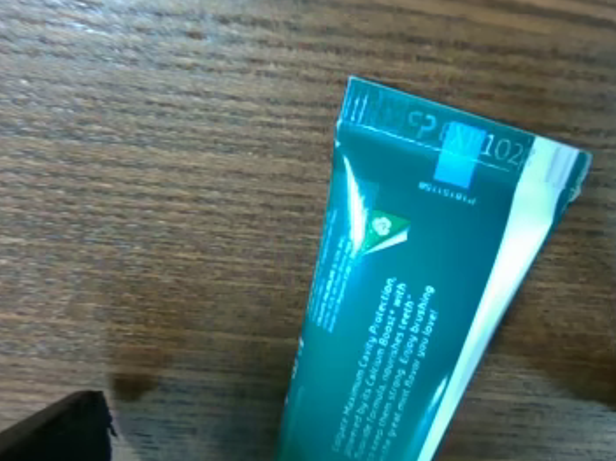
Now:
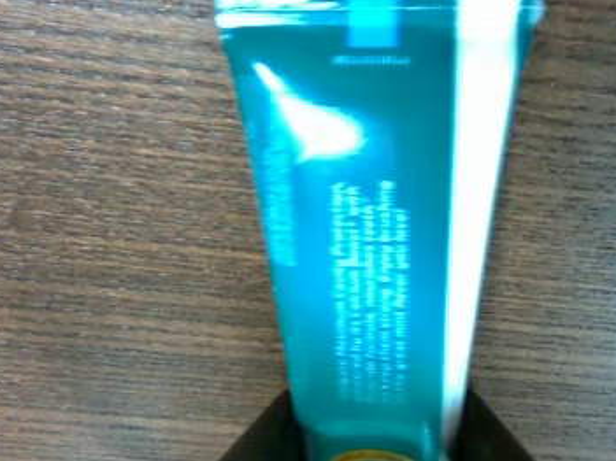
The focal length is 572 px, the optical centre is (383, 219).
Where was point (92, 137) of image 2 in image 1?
[140, 245]
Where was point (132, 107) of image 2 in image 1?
[174, 222]
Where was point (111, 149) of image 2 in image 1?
[155, 254]
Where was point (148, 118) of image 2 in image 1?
[186, 229]
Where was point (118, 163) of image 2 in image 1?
[160, 265]
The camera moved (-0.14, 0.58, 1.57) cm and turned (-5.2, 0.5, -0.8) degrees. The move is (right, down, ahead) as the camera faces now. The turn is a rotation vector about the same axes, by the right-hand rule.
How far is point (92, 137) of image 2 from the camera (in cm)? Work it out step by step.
Same point in image 1: (140, 245)
Lens distortion: small
Corrected for the turn = (140, 245) rotated by (5.2, -0.5, 0.8) degrees = (134, 190)
Parallax in y = 190 - 137 = 53 px
Pixels from centre = 190 - 219 = -29 px
Depth = (focal length * move down - pixels from centre * move ahead) / parallax = (572 * 0.58 - (-29) * 1.57) / 53 = (331.76 - (-45.53)) / 53 = 377.29 / 53 = 7.1 cm
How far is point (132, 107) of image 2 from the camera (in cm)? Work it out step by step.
Same point in image 1: (174, 222)
Lens distortion: small
Corrected for the turn = (174, 222) rotated by (5.2, -0.5, 0.8) degrees = (168, 167)
Parallax in y = 167 - 107 = 60 px
Pixels from centre = 167 - 219 = -52 px
Depth = (focal length * move down - pixels from centre * move ahead) / parallax = (572 * 0.58 - (-52) * 1.57) / 60 = (331.76 - (-81.64)) / 60 = 413.4 / 60 = 6.9 cm
